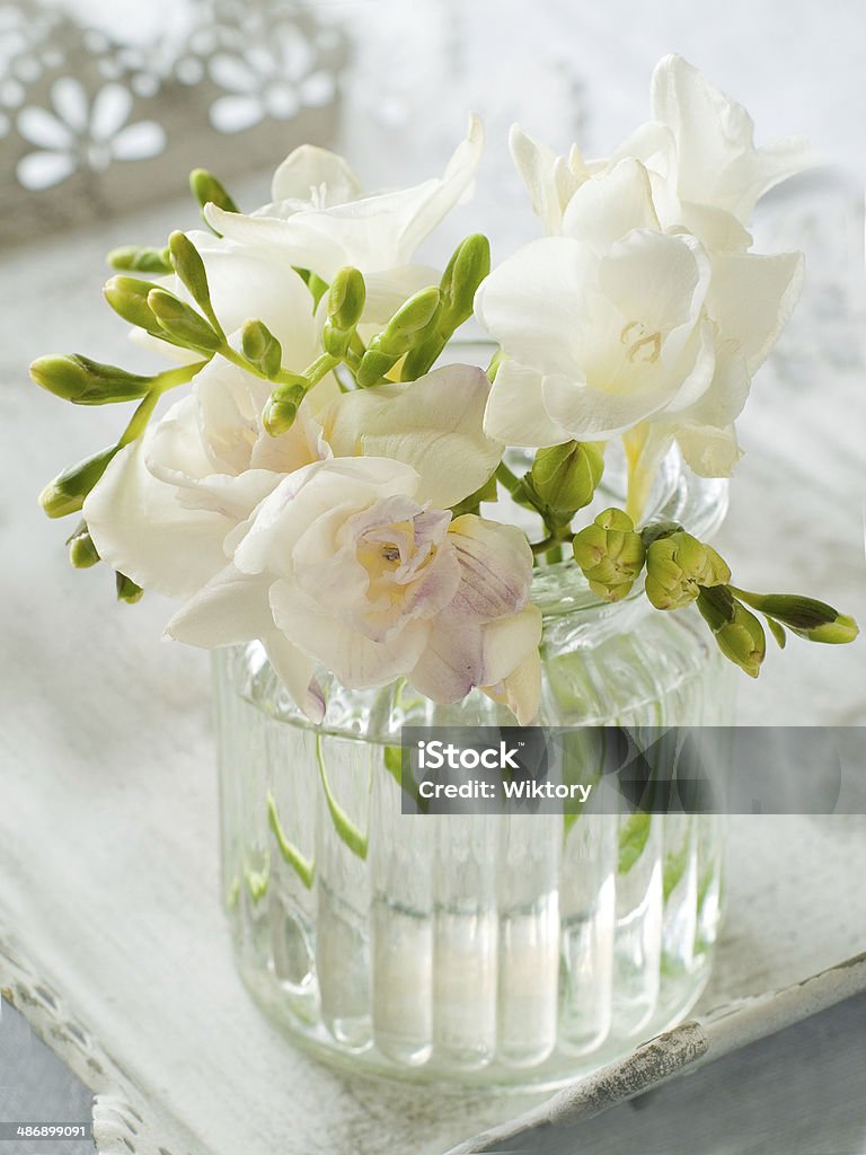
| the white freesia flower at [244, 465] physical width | 6.4 cm |
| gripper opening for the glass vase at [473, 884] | 10.5 cm |
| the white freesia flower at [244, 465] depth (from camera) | 36.6 cm |
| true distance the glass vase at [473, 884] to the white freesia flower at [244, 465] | 11.4 cm |
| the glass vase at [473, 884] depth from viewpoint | 44.3 cm |
